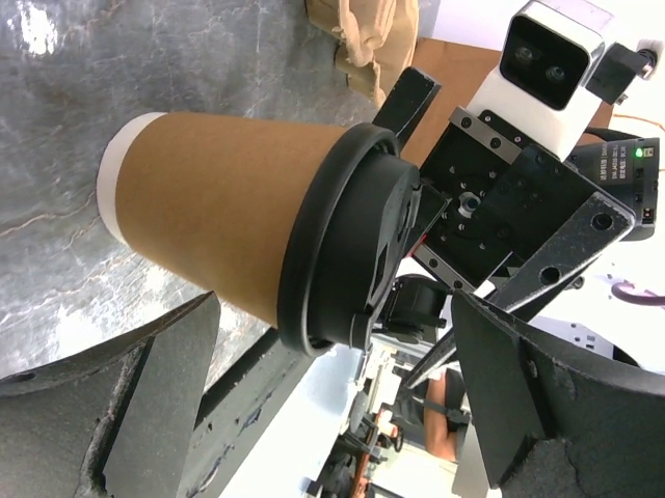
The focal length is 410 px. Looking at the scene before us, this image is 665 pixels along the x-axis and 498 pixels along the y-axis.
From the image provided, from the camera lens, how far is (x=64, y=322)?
158 millimetres

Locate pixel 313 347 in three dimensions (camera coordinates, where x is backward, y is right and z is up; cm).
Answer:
(-14.0, -0.9, -3.3)

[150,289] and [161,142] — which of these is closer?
[161,142]

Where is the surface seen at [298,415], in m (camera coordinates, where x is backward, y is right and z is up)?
(-0.571, -0.056, -0.232)

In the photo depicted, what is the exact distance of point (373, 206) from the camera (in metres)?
0.121

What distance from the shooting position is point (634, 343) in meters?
0.371

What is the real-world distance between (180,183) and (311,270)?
5.7 centimetres

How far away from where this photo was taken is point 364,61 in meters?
0.268

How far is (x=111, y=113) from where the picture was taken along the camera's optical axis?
0.495ft

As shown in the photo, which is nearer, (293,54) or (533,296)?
(533,296)

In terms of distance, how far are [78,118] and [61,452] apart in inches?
4.57

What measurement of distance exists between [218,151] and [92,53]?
0.180 ft

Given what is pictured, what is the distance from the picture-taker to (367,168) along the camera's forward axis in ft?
0.424

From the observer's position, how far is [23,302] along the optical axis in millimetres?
140

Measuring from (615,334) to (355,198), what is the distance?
0.364 metres

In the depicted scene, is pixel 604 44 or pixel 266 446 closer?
pixel 604 44

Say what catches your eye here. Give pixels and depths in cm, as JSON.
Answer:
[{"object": "lidded cup", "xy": [219, 208], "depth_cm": 13.0}]

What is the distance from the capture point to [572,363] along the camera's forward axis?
82 mm
